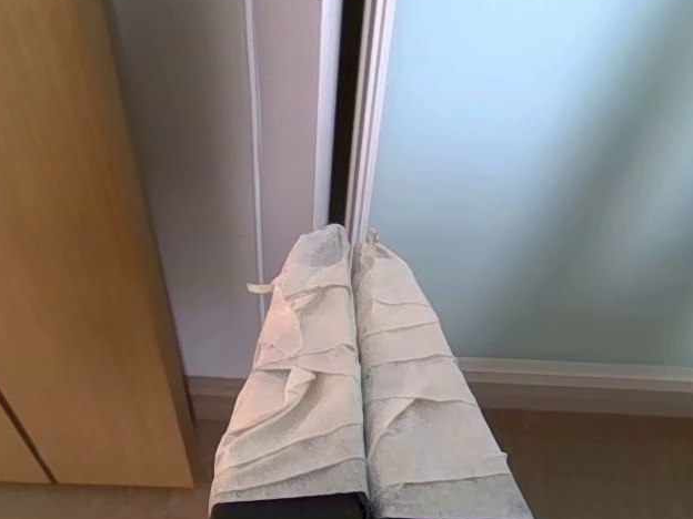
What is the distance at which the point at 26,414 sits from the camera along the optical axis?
1.991 feet

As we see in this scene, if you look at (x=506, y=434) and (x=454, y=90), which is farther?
(x=506, y=434)

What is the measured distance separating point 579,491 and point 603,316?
19.4cm

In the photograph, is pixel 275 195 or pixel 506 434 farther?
pixel 506 434

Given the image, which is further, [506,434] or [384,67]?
[506,434]

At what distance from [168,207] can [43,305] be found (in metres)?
0.131

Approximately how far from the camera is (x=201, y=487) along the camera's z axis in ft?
2.451

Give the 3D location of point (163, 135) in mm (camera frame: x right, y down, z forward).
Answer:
(-133, -88, 515)

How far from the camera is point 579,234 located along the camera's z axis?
65.6 centimetres

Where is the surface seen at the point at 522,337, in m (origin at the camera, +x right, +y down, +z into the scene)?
(0.178, 0.083, 0.772)

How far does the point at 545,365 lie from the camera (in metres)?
0.808

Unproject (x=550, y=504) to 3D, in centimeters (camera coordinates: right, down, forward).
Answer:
(21.0, 25.8, 77.4)

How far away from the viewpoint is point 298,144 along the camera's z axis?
543 millimetres

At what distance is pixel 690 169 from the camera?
0.601m

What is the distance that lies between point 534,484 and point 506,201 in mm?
339

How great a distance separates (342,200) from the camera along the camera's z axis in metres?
0.622

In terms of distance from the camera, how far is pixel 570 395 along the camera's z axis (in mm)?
830

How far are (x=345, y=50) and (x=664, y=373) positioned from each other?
1.749ft

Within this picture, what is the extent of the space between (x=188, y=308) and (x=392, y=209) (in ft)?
0.701

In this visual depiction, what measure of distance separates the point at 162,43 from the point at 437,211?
27.5 centimetres

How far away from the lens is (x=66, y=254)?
1.469 feet
